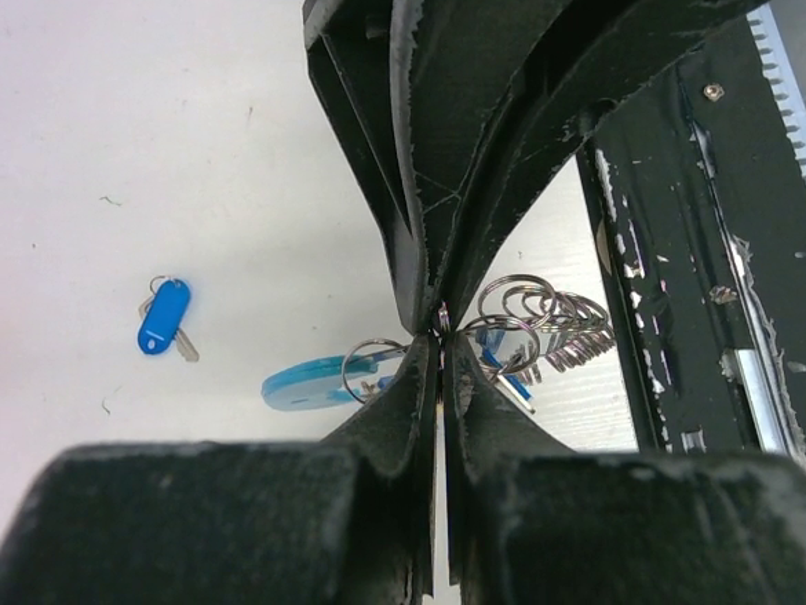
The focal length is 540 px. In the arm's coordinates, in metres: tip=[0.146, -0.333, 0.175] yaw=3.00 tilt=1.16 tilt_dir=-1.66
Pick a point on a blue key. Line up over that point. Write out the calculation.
Blue key: pixel (163, 320)
Where the gripper would land: (482, 383)
Error right in the image ~ -0.193 m
Error up in the image ~ 0.040 m
Image right, in the arm's axes = (cos(yaw), sin(yaw)) = (cos(3.00), sin(3.00)) = (-0.990, 0.141)
Image up, in the arm's axes = (-sin(yaw), cos(yaw)) = (-0.141, -0.990)
Move = error right * image right + error up * image up = -0.193 * (-0.990, 0.141) + 0.040 * (-0.141, -0.990) = (0.185, -0.067) m
Goal = tip + move = (0.146, -0.333) + (0.185, -0.067) = (0.331, -0.400) m
Length of the move = sqrt(0.185**2 + (-0.067)**2) = 0.197 m
Lined up to begin with (within 0.02 m)? 0.197 >= 0.02, so no
